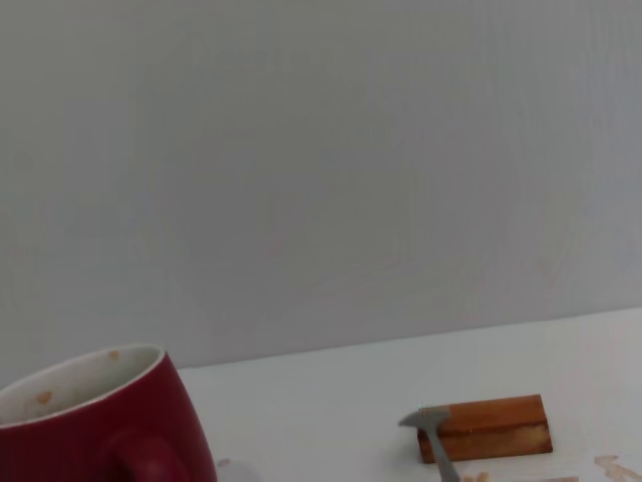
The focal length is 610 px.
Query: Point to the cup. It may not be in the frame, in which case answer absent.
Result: x=95, y=423
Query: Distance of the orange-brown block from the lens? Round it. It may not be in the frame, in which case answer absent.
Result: 29 centimeters
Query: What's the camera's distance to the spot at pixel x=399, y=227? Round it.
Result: 45 centimeters
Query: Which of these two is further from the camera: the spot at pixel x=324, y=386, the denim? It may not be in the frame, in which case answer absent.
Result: absent
